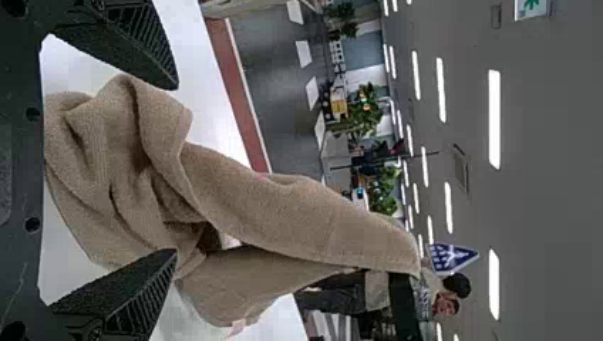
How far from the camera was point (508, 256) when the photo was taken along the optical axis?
413.8cm

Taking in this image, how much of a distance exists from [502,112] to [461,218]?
289.5 centimetres

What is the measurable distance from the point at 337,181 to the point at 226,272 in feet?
26.127

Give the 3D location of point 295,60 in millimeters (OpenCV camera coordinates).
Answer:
(-123, -2047, 5780)

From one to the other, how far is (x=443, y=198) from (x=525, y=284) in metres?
3.600

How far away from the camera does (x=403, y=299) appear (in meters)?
0.302

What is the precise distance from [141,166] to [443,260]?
3.526 m

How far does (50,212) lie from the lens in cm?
23.9

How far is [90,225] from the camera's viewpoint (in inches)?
10.58

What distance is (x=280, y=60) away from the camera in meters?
4.683

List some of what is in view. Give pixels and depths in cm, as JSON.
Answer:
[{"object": "towel", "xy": [263, 206], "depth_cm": 28.0}]

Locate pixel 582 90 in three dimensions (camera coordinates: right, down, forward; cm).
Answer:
(216.6, -61.0, 235.4)

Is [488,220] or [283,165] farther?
[488,220]

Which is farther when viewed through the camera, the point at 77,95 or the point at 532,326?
the point at 532,326

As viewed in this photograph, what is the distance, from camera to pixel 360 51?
30.485ft

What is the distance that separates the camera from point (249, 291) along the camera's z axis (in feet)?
1.161

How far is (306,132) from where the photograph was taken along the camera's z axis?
5.759m

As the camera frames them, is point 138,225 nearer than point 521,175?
Yes
